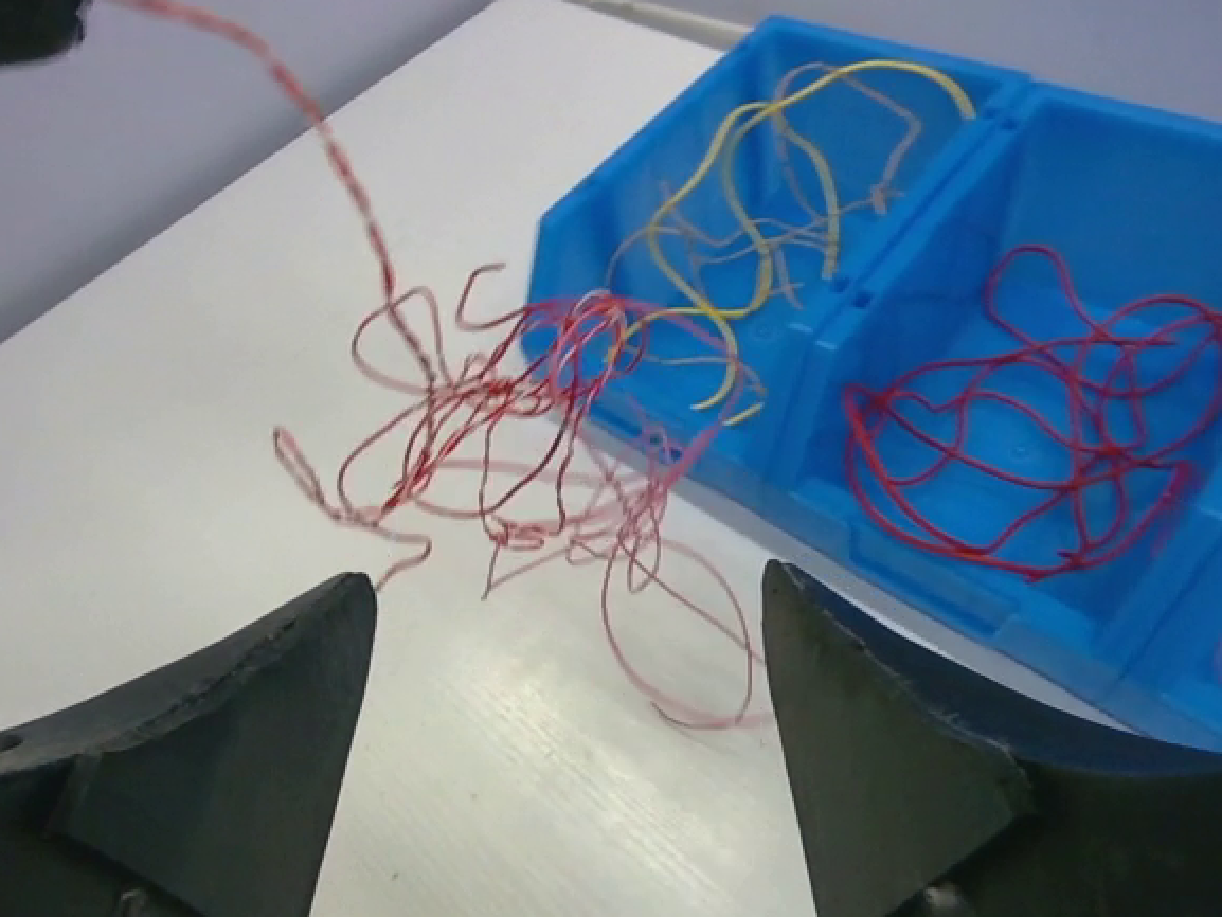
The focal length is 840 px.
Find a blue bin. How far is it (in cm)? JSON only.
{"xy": [1148, 198], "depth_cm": 39.4}
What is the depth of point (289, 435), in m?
0.501
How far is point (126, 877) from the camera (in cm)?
7.1
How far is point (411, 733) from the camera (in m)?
0.386
